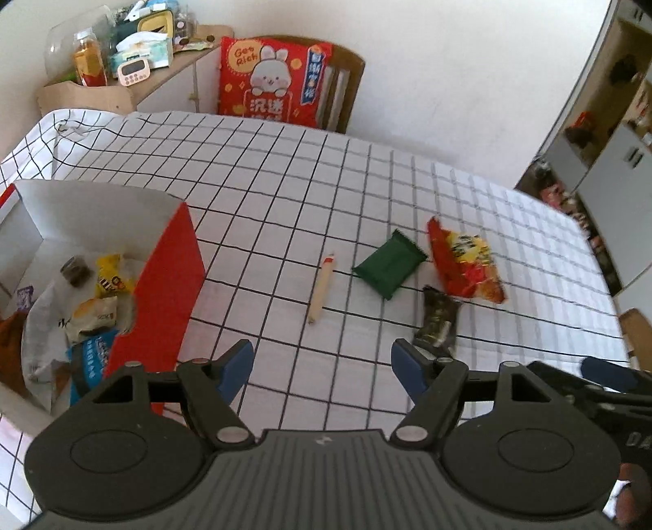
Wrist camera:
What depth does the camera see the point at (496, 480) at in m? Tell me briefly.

The camera is 0.040 m from the point at (496, 480).

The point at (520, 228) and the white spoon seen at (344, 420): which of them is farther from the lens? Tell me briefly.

This photo doesn't show any white spoon.

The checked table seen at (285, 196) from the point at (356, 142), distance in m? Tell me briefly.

Roughly 0.186 m in a straight line.

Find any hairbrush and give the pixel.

This photo doesn't show any hairbrush.

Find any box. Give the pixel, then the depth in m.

(167, 276), 0.213 m

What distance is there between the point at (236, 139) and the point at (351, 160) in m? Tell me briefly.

Somewhere around 0.188 m.

